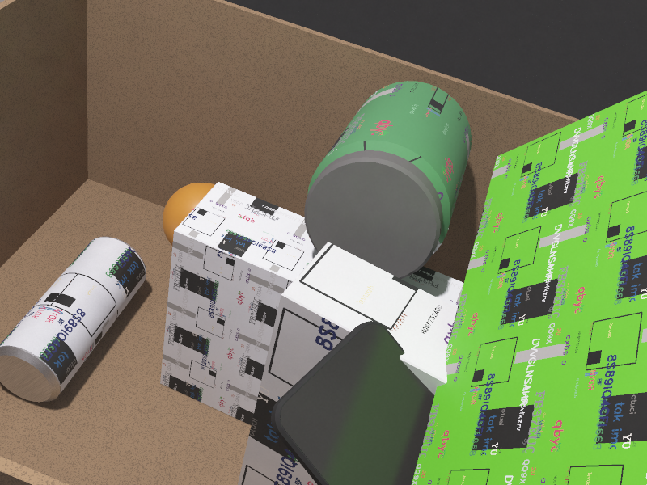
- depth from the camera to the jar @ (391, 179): 43 centimeters
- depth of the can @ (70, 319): 55 centimeters
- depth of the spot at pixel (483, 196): 62 centimeters
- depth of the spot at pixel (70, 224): 69 centimeters
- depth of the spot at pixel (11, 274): 63 centimeters
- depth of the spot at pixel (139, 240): 69 centimeters
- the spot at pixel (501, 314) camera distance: 37 centimeters
